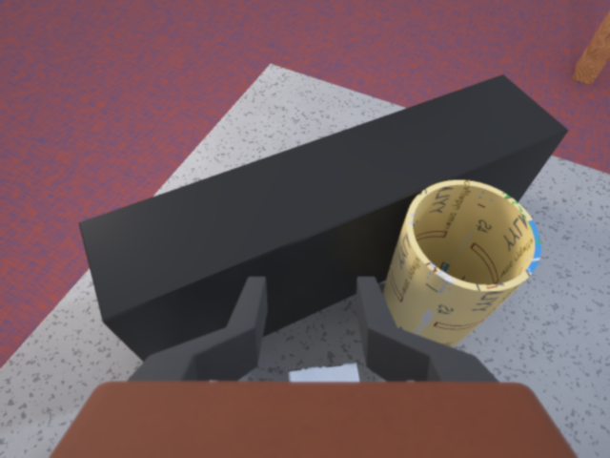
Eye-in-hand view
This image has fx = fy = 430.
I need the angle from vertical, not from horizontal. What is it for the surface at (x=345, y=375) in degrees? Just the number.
90
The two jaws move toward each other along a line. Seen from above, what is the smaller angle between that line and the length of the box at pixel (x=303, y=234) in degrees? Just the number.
27
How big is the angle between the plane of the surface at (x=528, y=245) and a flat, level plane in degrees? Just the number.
90
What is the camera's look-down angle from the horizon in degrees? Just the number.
56
